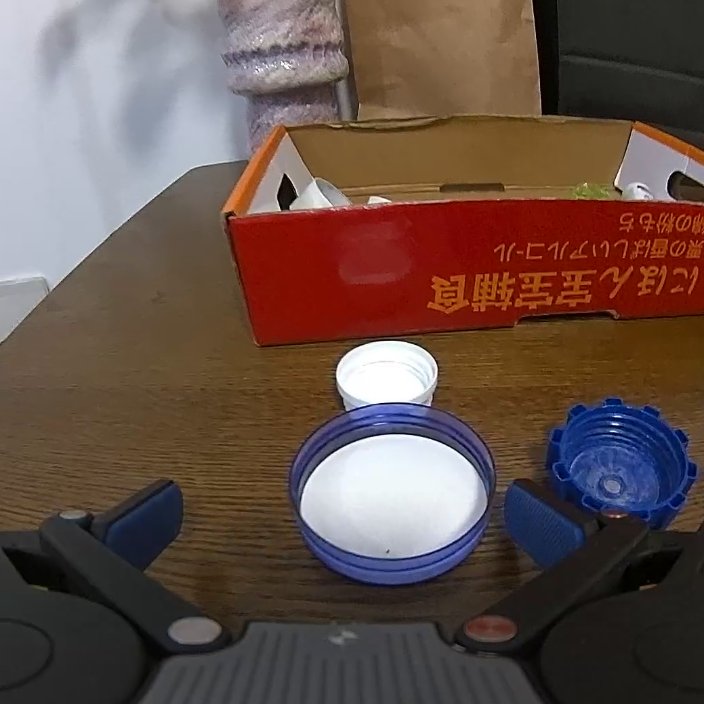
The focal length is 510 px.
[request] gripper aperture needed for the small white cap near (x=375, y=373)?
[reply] 0.041 m.
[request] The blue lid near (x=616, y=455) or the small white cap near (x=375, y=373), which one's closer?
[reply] The blue lid.
